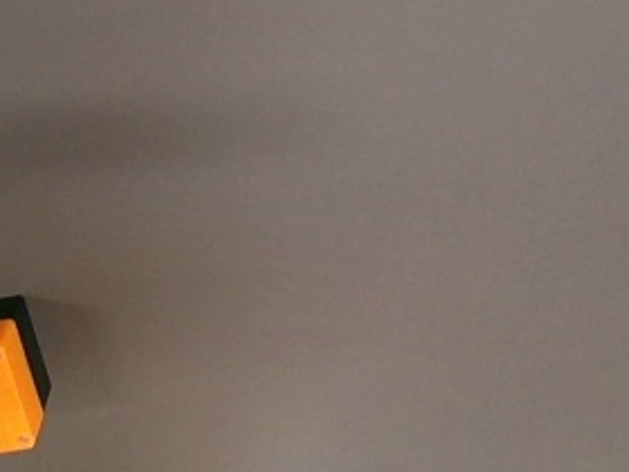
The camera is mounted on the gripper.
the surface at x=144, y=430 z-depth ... 62.6 centimeters
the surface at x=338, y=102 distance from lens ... 53.4 centimeters
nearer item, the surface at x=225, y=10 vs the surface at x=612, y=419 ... the surface at x=225, y=10
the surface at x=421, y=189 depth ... 56.5 centimeters
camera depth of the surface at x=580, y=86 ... 54.5 centimeters
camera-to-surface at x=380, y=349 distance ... 61.4 centimeters
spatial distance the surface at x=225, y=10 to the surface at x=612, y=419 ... 40.9 centimeters
